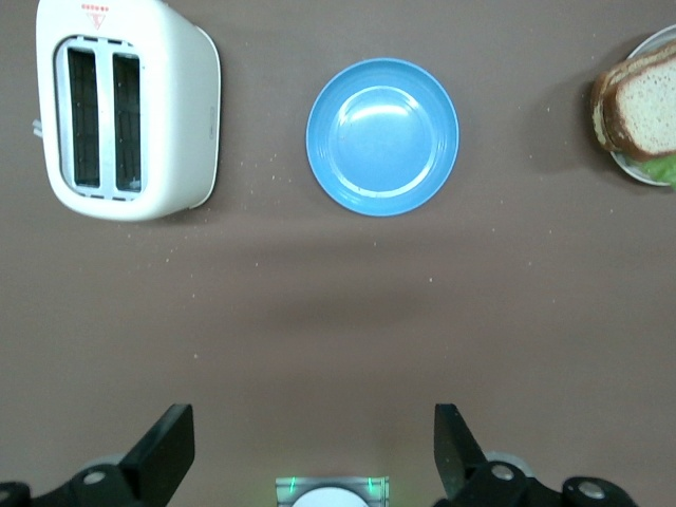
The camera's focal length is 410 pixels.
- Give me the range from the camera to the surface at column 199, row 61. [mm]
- 442 millimetres.
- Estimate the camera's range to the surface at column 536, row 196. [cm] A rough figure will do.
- 57 centimetres.
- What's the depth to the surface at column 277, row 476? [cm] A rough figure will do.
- 69 centimetres.
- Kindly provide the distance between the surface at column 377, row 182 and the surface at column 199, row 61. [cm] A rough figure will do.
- 26 centimetres.
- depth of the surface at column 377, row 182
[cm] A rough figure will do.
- 56 centimetres.
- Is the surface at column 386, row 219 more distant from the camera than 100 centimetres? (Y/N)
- N.
